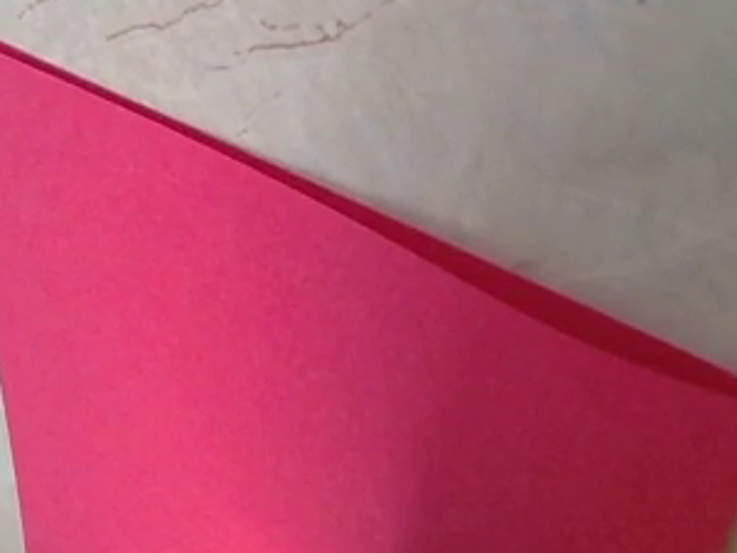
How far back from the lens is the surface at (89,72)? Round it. The depth is 10 centimetres.
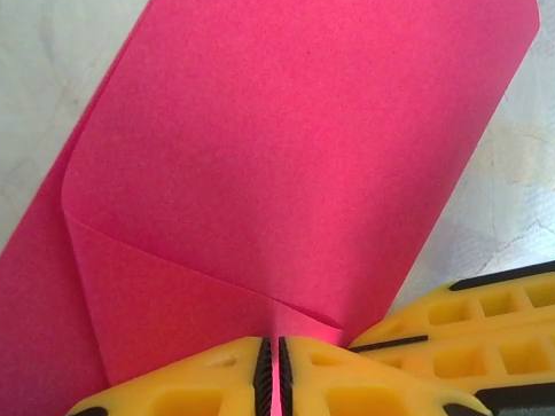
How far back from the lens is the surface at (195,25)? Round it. The depth is 6 centimetres.
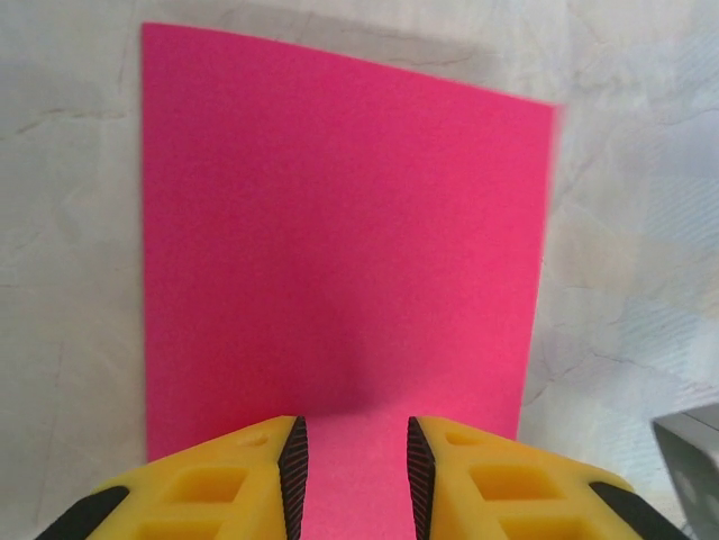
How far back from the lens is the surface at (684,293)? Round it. The depth is 29 centimetres.
